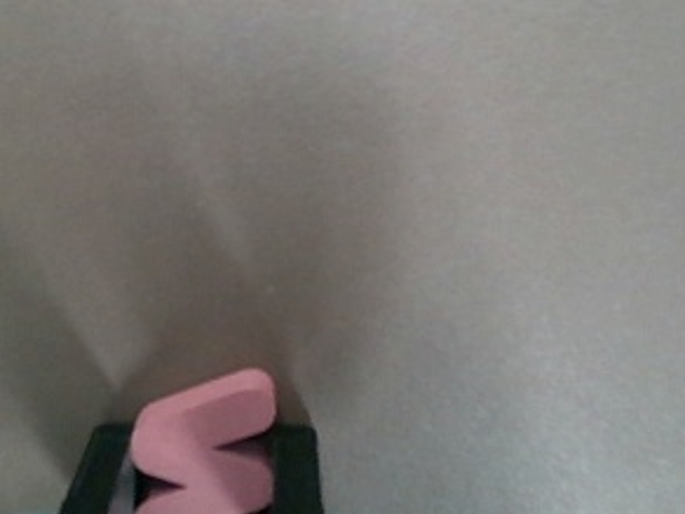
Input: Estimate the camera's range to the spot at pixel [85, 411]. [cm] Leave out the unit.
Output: 15.7
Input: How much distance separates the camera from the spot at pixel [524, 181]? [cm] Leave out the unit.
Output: 15.3
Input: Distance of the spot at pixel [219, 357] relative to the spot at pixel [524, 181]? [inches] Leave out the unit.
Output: 2.3
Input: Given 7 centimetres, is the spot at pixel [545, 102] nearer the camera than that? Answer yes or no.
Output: No.
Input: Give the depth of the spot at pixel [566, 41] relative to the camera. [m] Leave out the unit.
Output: 0.148
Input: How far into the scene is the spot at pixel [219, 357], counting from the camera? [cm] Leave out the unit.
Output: 15.7
